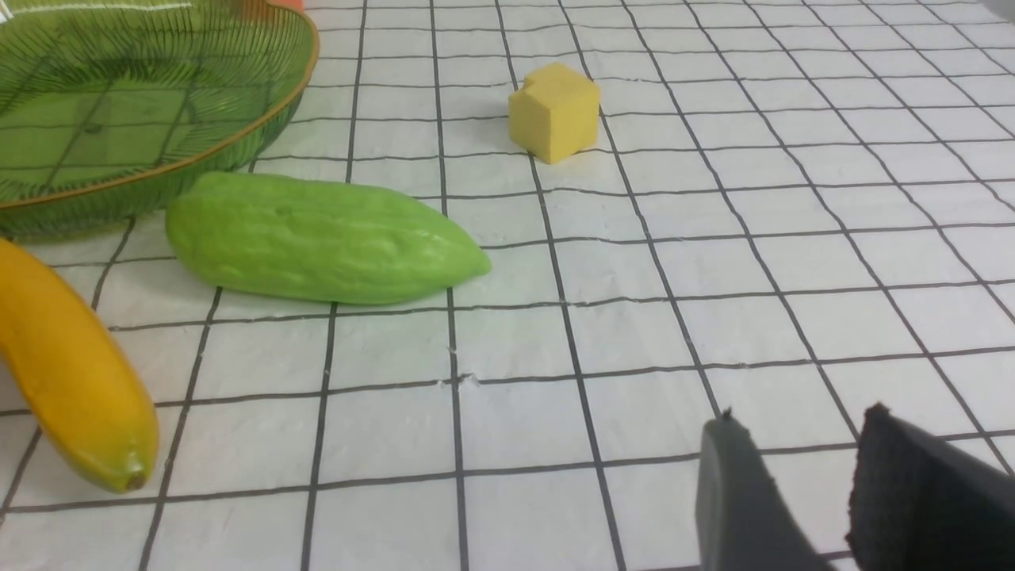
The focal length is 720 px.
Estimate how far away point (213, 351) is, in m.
0.280
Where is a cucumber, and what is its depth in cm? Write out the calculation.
Location: (280, 236)
Edge pixels: (165, 222), (489, 260)
Apparent size = √((489 − 165)² + (260 − 222)²) = 326 px
Real size ≈ 13.0 cm
Depth = focal length × real size / apparent size = 720 × 13.0 / 326 = 28.7 cm
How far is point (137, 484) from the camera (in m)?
0.223
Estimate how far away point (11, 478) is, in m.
0.236
